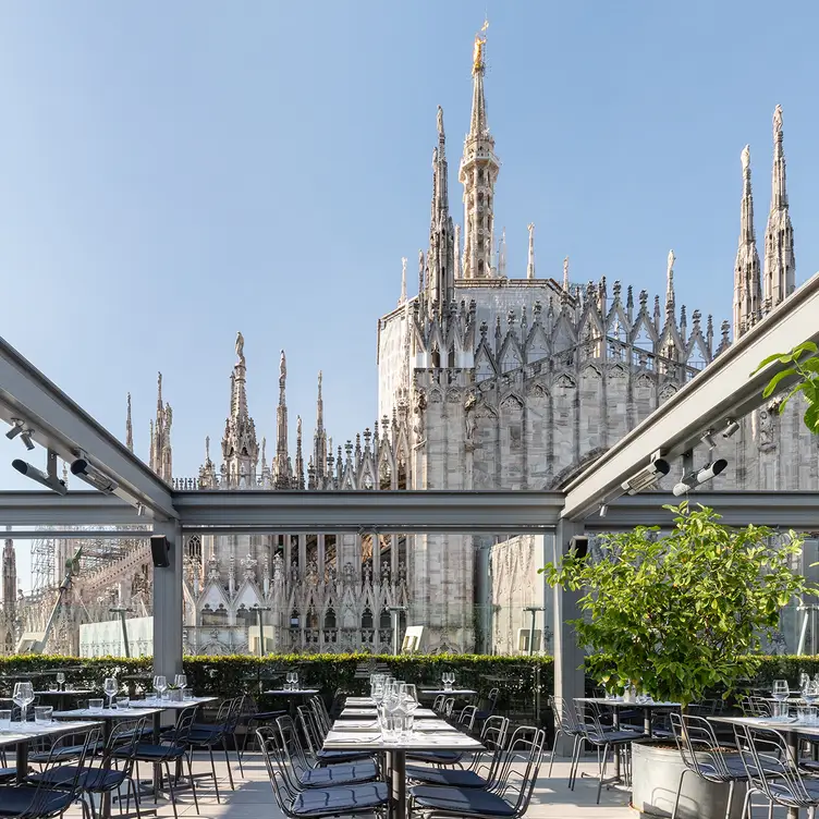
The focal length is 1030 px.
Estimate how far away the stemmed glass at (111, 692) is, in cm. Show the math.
Edges: (108, 677), (111, 708)
Real size: about 24.3 cm
Size in the image = sqrt((111 - 108)^2 + (708 - 677)^2) = 31 px
Depth = focal length * real size / size in the image = 1030 * 24.3 / 31 = 807.4 cm
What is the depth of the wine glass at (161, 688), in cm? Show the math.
Edges: (155, 675), (161, 699)
Real size: about 22.2 cm
Size in the image = sqrt((161 - 155)^2 + (699 - 675)^2) = 25 px
Depth = focal length * real size / size in the image = 1030 * 22.2 / 25 = 914.6 cm
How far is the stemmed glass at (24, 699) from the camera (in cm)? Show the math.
Edges: (23, 682), (24, 722)
Real size: about 27.2 cm
Size in the image = sqrt((24 - 23)^2 + (722 - 682)^2) = 40 px
Depth = focal length * real size / size in the image = 1030 * 27.2 / 40 = 700.4 cm
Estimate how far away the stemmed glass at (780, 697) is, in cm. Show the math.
Edges: (780, 679), (779, 718)
Real size: about 29.6 cm
Size in the image = sqrt((780 - 779)^2 + (718 - 679)^2) = 39 px
Depth = focal length * real size / size in the image = 1030 * 29.6 / 39 = 781.7 cm
